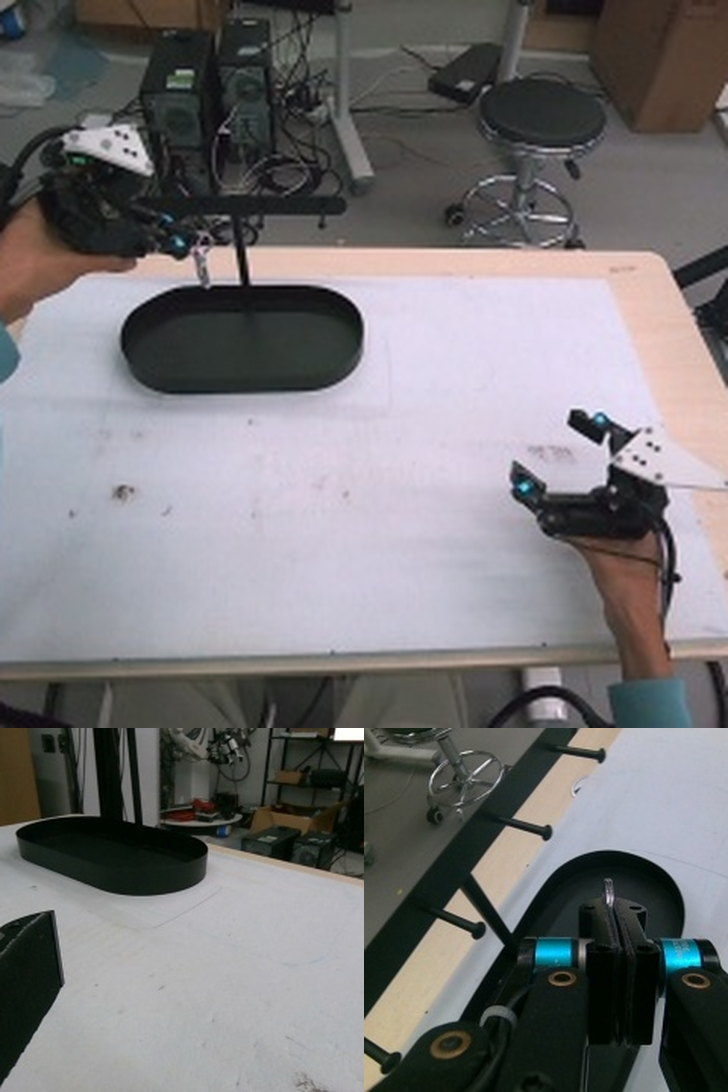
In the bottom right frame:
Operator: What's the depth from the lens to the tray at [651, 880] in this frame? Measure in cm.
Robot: 35 cm
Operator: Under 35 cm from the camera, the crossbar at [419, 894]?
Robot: yes
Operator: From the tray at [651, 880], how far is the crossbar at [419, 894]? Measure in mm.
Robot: 255 mm
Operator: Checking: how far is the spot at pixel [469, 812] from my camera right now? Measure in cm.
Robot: 144 cm
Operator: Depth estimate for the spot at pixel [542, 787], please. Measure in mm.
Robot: 502 mm
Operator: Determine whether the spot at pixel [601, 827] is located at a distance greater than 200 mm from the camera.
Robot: yes
